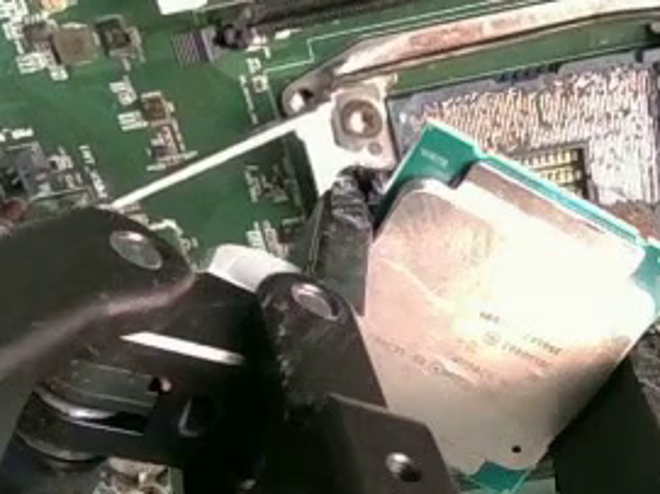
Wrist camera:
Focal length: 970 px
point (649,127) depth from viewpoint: 20 centimetres
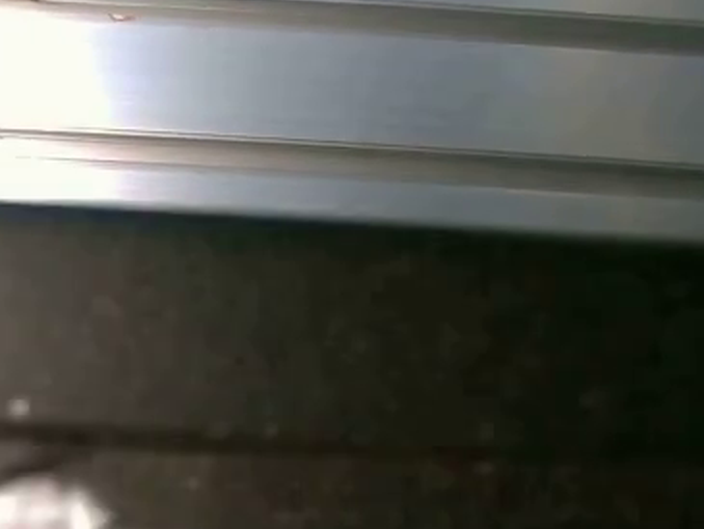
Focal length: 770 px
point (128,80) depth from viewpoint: 22 centimetres
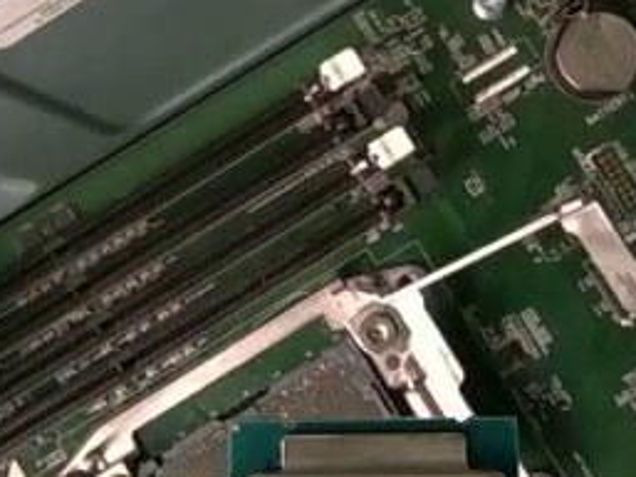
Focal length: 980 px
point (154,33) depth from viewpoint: 17 centimetres
